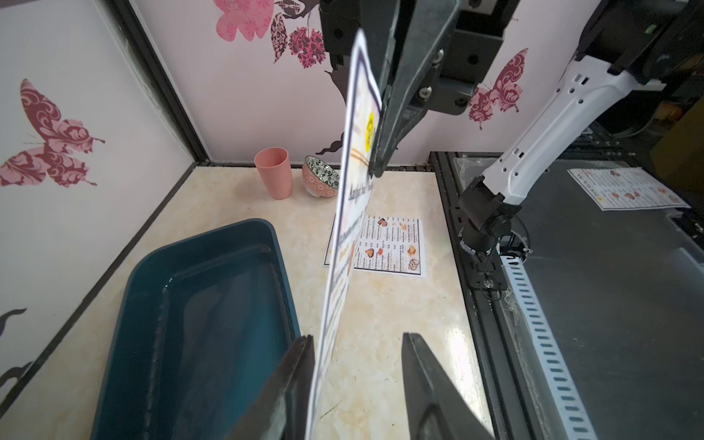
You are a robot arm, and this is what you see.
From this photo, how wide is the pink cup?
A. 1.9 inches B. 4.2 inches C. 1.3 inches D. 2.8 inches
Answer: D.
Calculate the distance from the patterned bowl at x=323, y=185 to the pink cup at x=279, y=168.
A. 2.9 inches B. 2.0 inches C. 4.3 inches
Answer: C.
Camera distance of the pink cup?
A. 22.7 inches B. 12.5 inches
Answer: A.
